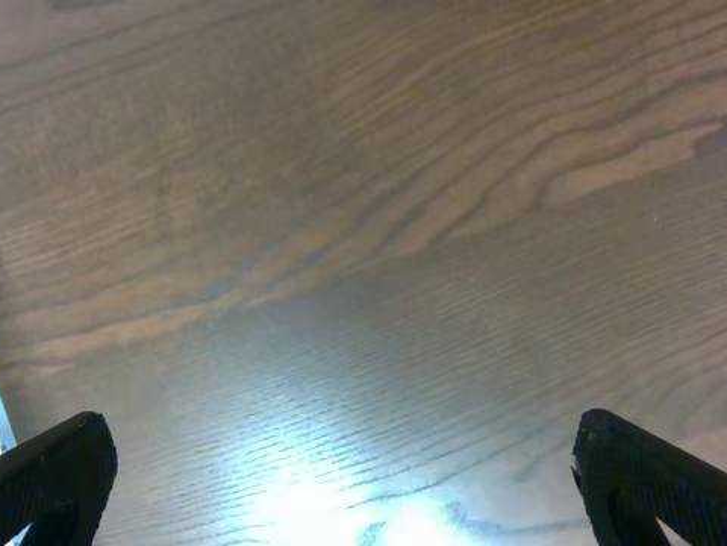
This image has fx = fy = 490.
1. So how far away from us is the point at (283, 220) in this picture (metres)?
Around 0.348 metres.
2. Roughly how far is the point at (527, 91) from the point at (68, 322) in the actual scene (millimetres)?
Around 371 millimetres.
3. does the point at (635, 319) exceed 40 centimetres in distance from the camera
No.
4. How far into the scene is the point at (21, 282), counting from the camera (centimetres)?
Around 36.0 centimetres.
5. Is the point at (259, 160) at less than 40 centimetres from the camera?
Yes.
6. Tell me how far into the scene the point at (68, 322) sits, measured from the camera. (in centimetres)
Around 36.0 centimetres.
